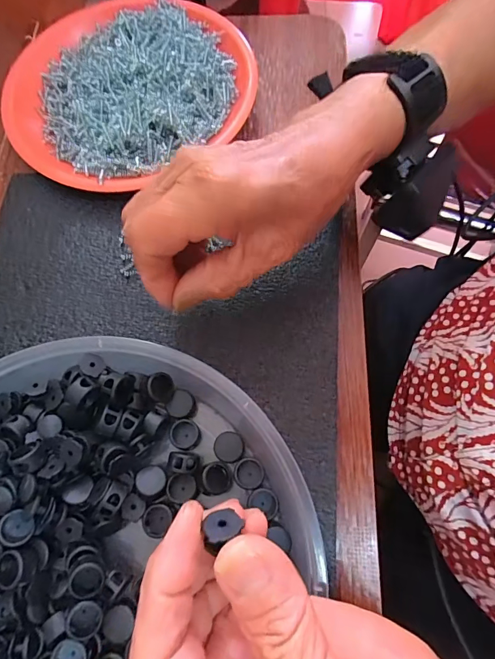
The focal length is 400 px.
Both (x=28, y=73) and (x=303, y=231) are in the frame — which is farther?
(x=28, y=73)

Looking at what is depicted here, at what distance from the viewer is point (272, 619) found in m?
0.122

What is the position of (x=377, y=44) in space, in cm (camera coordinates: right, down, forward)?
(33.9, -74.3, 104.1)

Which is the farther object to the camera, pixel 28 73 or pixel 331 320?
pixel 28 73

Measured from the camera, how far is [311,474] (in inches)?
9.08

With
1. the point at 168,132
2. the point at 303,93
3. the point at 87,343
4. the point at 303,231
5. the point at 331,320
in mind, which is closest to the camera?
the point at 303,231

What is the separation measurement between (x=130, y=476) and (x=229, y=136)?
246 mm

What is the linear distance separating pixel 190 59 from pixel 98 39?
8.8 centimetres

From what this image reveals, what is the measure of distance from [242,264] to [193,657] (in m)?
0.151

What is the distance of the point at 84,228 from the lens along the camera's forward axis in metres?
0.290

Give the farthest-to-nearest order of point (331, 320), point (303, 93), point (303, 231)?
point (303, 93) → point (331, 320) → point (303, 231)

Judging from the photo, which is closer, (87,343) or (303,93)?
(87,343)

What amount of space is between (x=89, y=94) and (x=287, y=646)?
14.15 inches

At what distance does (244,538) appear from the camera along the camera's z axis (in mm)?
129

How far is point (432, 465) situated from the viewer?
0.285 meters

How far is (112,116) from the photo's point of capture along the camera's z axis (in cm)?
29.8

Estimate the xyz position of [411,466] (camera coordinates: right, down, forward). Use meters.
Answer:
(0.130, 0.109, 0.318)

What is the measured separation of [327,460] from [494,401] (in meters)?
0.119

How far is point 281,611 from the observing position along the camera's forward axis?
0.123 m

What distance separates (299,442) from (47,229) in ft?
0.759

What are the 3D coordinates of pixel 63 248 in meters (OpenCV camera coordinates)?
(-0.132, -0.058, 0.285)

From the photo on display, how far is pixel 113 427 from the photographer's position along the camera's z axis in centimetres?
21.4

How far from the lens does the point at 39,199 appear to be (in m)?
0.299
